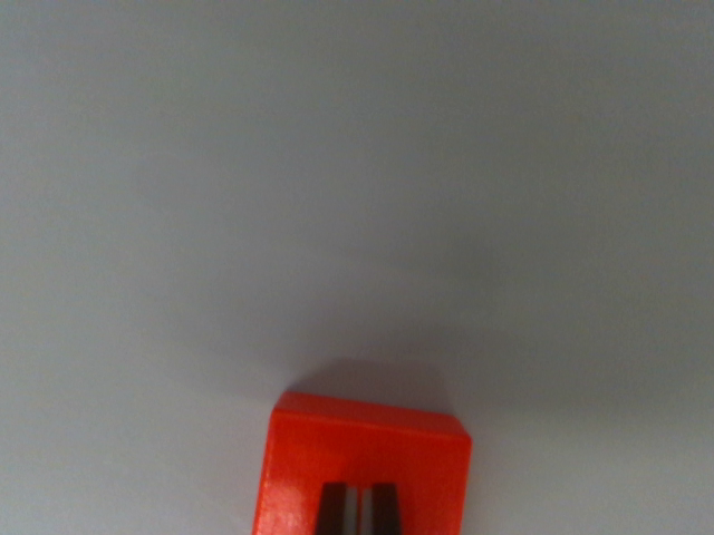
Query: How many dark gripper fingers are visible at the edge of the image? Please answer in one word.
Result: Two
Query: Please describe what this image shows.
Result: The image shows a red block on a plain grey surface, with the dark fingers of a gripper visible in front of it at the bottom edge.
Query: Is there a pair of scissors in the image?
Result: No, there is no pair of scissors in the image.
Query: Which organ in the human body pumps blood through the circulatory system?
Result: The heart pumps blood through the circulatory system.
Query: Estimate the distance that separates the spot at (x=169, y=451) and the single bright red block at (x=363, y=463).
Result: ~5.1 centimeters
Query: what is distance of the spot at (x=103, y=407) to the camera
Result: ~16.5 centimeters
